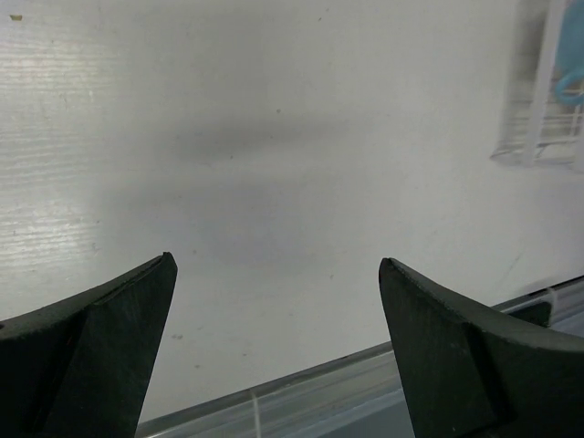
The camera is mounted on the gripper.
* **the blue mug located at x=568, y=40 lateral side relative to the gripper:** right
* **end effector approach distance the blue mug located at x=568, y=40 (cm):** 29.4
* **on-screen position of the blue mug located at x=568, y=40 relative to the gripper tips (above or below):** above
